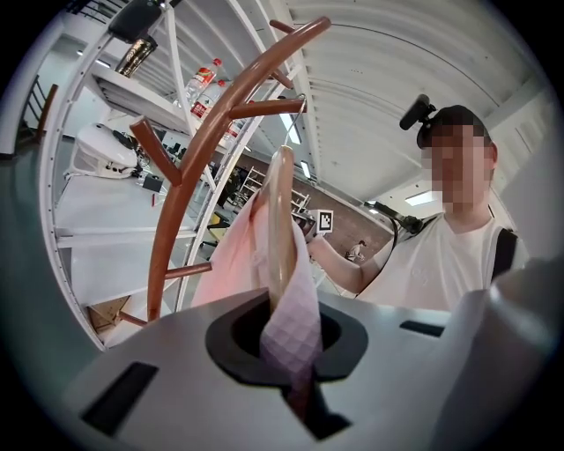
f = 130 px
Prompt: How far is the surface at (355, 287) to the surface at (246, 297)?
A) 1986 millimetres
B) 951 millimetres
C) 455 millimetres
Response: C)

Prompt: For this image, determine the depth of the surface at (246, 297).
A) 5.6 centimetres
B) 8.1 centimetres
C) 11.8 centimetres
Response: B)

